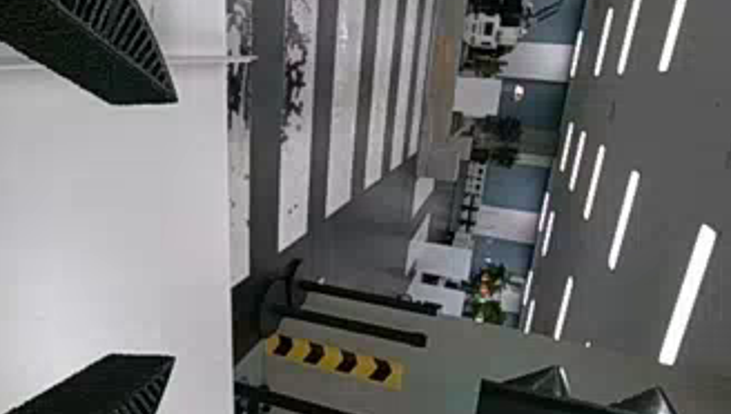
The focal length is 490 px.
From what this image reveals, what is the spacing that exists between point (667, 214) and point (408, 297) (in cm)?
387.0

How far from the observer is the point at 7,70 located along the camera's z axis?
0.349 m

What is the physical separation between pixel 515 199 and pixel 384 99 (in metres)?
10.374

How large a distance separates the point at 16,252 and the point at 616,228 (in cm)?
693.5

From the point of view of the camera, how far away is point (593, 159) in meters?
8.634

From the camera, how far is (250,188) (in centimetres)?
228.8

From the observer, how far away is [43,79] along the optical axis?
37.9 centimetres

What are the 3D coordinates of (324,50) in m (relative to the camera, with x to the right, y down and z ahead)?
(-0.247, -0.930, 2.901)

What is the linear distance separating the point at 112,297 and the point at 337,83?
9.321 feet

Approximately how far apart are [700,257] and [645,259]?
51.74 inches

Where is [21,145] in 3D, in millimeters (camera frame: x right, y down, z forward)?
(-269, -48, 367)

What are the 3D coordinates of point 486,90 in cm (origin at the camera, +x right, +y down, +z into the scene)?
(208.7, -201.6, 852.2)

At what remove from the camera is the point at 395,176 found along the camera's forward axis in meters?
5.418

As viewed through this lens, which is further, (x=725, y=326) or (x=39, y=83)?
(x=725, y=326)

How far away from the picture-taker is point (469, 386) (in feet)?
8.105

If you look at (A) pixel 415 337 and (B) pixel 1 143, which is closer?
(B) pixel 1 143

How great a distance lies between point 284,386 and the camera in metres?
2.715

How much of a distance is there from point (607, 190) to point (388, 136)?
13.526 feet

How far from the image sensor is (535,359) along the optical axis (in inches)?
108.17

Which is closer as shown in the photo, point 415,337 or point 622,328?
point 415,337

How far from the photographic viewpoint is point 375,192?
4.695m

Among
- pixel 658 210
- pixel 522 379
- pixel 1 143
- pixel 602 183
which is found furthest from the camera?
pixel 602 183

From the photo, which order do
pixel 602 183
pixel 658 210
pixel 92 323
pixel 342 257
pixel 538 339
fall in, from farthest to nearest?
1. pixel 602 183
2. pixel 658 210
3. pixel 342 257
4. pixel 538 339
5. pixel 92 323
